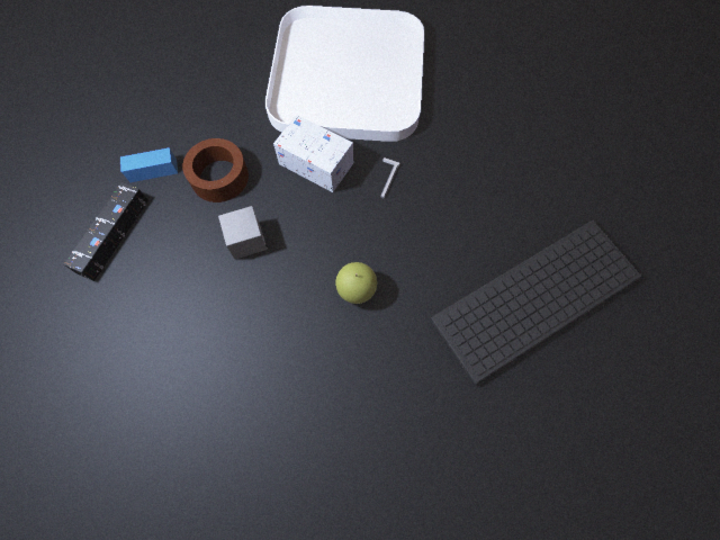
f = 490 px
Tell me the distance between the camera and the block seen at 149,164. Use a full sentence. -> The depth of the block seen at 149,164 is 92.1cm.
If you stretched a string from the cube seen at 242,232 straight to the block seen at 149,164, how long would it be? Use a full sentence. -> As the crow flies, the cube seen at 242,232 to the block seen at 149,164 is 24.5cm.
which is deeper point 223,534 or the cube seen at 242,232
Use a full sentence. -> Comparing how far point 223,534 and the cube seen at 242,232 are from the camera, the farther is the cube seen at 242,232.
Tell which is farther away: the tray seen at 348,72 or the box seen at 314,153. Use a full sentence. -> Comparing how far the tray seen at 348,72 and the box seen at 314,153 are from the camera, the farther is the tray.
